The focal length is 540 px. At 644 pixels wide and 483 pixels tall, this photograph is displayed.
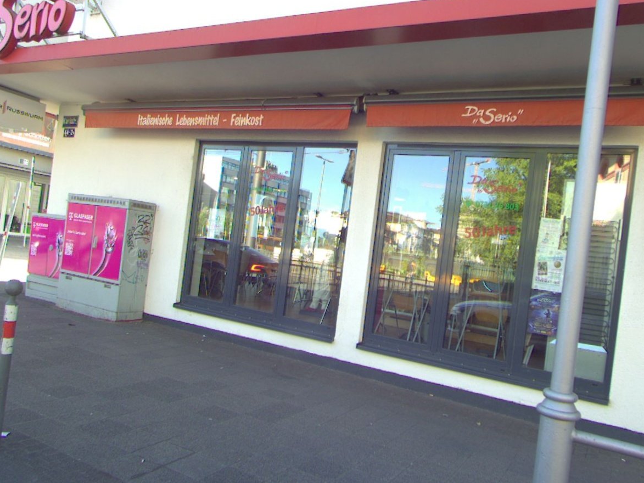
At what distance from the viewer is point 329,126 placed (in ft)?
21.0

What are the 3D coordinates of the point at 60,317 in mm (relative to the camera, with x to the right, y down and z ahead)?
(-3760, 1056, 7832)

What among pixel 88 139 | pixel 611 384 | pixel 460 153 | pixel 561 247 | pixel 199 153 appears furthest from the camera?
pixel 88 139

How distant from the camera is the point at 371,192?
255 inches

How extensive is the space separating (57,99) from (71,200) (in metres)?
2.00

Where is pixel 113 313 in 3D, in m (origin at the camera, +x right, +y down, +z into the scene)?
(-2.98, 1.00, 7.81)

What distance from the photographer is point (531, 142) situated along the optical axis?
5579mm

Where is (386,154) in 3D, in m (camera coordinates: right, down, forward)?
(0.78, -1.00, 6.51)

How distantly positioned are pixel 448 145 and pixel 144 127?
14.6 ft

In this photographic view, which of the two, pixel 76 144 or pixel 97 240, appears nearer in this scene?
pixel 97 240

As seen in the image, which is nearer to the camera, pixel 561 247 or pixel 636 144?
pixel 636 144

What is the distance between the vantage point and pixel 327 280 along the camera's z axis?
8.58m

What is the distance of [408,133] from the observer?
6.26 metres

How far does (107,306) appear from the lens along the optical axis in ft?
25.9

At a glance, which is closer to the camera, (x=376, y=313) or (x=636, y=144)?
(x=636, y=144)

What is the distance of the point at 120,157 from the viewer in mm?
8792

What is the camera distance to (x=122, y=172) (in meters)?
8.75

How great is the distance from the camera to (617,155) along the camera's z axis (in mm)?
5259

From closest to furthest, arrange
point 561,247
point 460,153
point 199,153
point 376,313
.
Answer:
point 561,247 → point 460,153 → point 376,313 → point 199,153

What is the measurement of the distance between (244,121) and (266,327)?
2589 millimetres

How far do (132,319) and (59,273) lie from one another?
1678 millimetres

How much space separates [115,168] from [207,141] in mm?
1873

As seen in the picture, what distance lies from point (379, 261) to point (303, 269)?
4476 mm
